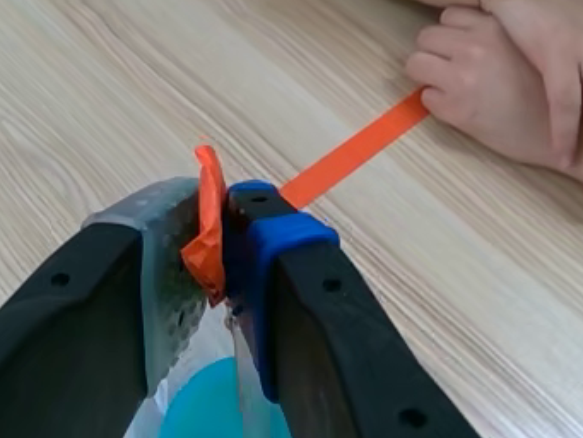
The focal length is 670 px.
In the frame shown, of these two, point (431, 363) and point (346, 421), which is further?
point (431, 363)

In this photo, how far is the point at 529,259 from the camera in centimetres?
39.0

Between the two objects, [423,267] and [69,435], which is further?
[423,267]

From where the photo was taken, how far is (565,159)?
0.398m

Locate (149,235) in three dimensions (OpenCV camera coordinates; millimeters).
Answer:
(-22, 2, 105)

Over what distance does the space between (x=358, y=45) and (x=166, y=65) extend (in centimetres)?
13.6

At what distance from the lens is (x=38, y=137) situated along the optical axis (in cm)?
41.8

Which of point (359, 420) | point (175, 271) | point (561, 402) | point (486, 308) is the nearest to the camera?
point (359, 420)

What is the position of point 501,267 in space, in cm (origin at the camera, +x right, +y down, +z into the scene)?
(12.0, 2.8, 38.6)

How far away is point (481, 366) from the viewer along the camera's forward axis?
0.355 meters

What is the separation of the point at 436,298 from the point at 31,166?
0.831 feet

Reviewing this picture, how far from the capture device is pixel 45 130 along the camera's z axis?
1.383 feet

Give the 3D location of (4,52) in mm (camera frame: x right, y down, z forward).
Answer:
(-199, -116, 455)

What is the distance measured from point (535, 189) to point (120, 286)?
0.368 metres

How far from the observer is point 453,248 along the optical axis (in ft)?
1.283

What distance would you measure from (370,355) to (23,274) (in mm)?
333

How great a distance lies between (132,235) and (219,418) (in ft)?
0.766

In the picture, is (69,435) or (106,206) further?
(106,206)

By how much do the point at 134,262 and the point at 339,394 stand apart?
41mm

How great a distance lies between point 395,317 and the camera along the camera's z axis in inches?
14.47

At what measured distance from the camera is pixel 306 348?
87 mm

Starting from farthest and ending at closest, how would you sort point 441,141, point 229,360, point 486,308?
point 441,141 > point 486,308 > point 229,360

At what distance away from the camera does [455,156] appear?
16.80 inches
